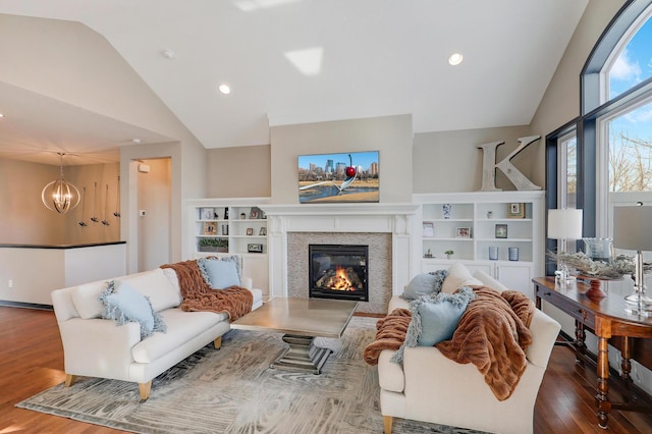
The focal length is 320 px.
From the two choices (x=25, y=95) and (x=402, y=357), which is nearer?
(x=402, y=357)

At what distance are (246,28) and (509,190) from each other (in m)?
4.22

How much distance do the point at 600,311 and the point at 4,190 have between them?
9285mm

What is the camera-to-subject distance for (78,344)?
2582 mm

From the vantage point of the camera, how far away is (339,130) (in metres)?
4.83

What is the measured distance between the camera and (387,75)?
425 cm

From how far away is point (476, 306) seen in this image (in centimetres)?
199

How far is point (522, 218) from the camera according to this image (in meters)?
4.54

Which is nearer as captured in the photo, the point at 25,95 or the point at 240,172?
the point at 25,95

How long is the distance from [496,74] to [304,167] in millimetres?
2822

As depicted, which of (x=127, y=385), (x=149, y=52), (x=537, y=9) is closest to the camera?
(x=127, y=385)

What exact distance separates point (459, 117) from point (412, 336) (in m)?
3.77

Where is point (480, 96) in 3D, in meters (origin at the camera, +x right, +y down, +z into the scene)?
(2.10, -1.64, 4.41)

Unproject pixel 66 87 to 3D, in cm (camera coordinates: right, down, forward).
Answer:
(-297, -149, 371)

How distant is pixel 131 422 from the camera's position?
7.18ft

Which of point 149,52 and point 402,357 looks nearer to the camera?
point 402,357

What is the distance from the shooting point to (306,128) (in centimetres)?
497

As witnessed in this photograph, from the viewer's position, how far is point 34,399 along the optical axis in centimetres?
246

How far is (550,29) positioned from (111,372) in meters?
5.36

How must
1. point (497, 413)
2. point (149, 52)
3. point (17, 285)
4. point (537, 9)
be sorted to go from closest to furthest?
point (497, 413) < point (537, 9) < point (149, 52) < point (17, 285)

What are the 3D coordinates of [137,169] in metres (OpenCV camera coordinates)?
(-3.50, -0.88, 6.00)

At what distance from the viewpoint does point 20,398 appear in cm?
250

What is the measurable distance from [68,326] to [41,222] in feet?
20.3
